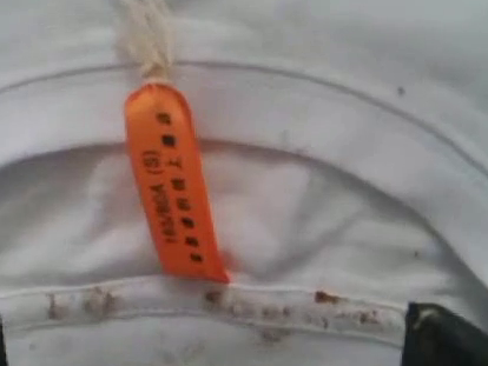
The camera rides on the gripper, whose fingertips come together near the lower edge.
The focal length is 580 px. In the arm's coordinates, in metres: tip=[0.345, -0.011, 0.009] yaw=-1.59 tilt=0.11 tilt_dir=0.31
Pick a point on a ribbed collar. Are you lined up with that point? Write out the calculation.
Ribbed collar: at (210, 321)
Where the gripper would land: (205, 308)
Error right in the picture ≈ 0.001 m
Error up in the picture ≈ -0.004 m
Picture right, in the arm's axes = (cos(yaw), sin(yaw)) = (cos(-1.59), sin(-1.59)) = (-0.019, -1.000)
Picture up, in the arm's axes = (-sin(yaw), cos(yaw)) = (1.000, -0.019)
Move = error right × picture right + error up × picture up = 0.001 × (-0.019, -1.000) + (-0.004) × (1.000, -0.019) = (-0.004, -0.001) m
Goal = tip + move = (0.345, -0.011) + (-0.004, -0.001) = (0.341, -0.012) m
Distance to move = √((-0.004)² + (-0.001)²) = 0.004 m
Lined up (within 0.02 m)? 0.004 < 0.02, so yes
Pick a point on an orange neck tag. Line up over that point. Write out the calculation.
Orange neck tag: at (171, 184)
Where the gripper would land: (205, 308)
Error right in the picture ≈ -0.007 m
Error up in the picture ≈ 0.033 m
Picture right, in the arm's axes = (cos(yaw), sin(yaw)) = (cos(-1.59), sin(-1.59)) = (-0.019, -1.000)
Picture up, in the arm's axes = (-sin(yaw), cos(yaw)) = (1.000, -0.019)
Move = error right × picture right + error up × picture up = -0.007 × (-0.019, -1.000) + 0.033 × (1.000, -0.019) = (0.033, 0.006) m
Goal = tip + move = (0.345, -0.011) + (0.033, 0.006) = (0.378, -0.005) m
Distance to move = √(0.033² + 0.006²) = 0.034 m
Lined up already (within 0.02 m)? 0.034 ≥ 0.02, so no
